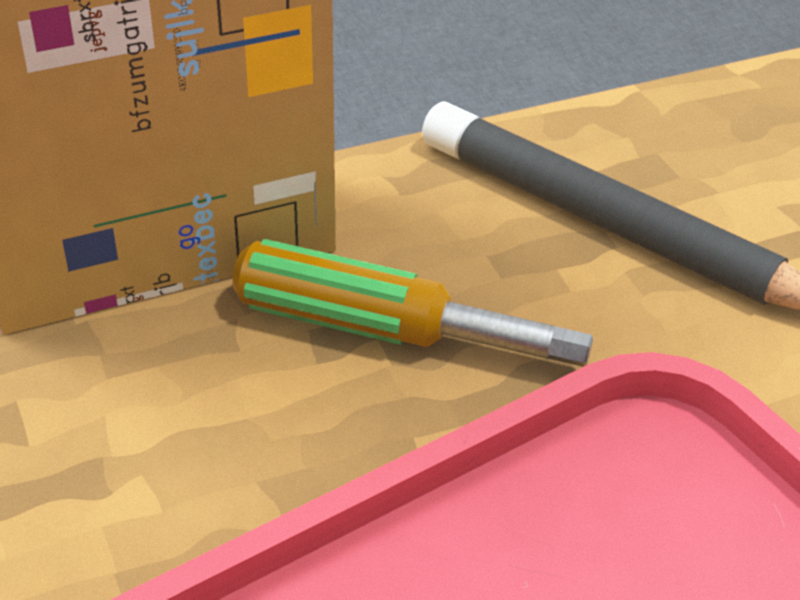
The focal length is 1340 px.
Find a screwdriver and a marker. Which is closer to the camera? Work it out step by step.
Screwdriver: at (385, 303), depth ≈ 34.8 cm
Marker: at (615, 206), depth ≈ 38.5 cm
Compare the depths: 34.8 < 38.5
Closer: screwdriver
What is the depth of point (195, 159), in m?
0.345
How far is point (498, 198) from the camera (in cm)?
40.6
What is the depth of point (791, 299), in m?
0.364
